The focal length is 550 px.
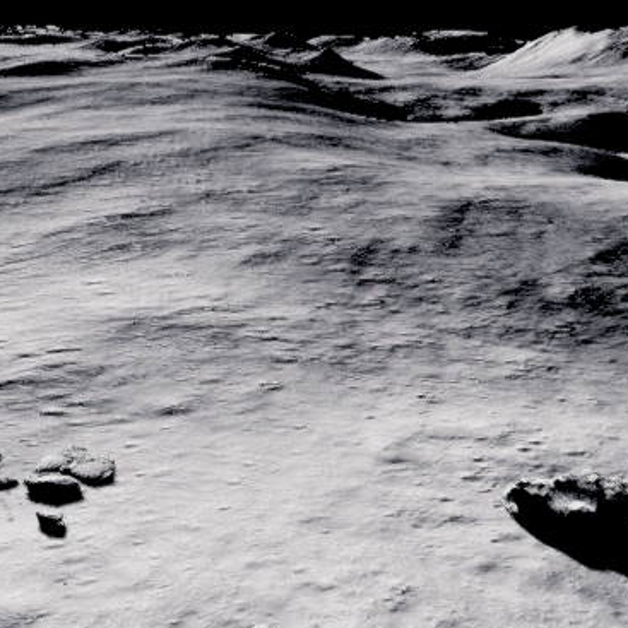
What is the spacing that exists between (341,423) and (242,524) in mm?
7297

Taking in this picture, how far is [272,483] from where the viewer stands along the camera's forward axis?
1514 cm

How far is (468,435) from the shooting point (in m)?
20.0

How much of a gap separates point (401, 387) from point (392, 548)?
11285mm

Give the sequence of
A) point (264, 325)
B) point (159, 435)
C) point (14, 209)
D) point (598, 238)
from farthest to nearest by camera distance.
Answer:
point (14, 209)
point (598, 238)
point (264, 325)
point (159, 435)

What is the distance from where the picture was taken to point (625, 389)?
2713cm

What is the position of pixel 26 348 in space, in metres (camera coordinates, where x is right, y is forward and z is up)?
(-12.83, 23.96, -1.58)

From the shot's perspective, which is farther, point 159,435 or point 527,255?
point 527,255

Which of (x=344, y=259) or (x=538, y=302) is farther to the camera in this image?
(x=344, y=259)

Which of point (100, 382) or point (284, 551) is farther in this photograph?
point (100, 382)

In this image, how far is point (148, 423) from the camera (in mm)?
18301

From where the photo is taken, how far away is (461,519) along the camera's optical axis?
47.1 feet

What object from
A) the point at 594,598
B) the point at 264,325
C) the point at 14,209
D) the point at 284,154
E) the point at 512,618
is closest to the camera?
the point at 512,618

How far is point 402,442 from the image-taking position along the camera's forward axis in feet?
61.4

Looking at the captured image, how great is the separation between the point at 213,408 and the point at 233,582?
31.3 ft

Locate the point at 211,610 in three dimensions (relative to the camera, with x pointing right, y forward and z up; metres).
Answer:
(-1.98, 9.86, -5.70)

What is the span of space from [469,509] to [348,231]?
34.7 m

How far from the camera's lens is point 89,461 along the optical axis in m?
15.1

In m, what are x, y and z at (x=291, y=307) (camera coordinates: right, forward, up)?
(-1.34, 32.10, 0.27)

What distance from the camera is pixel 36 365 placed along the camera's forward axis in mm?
22258

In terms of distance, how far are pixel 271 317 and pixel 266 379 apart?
7.80 m

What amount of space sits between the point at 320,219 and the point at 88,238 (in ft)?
65.9

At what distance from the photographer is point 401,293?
3642cm
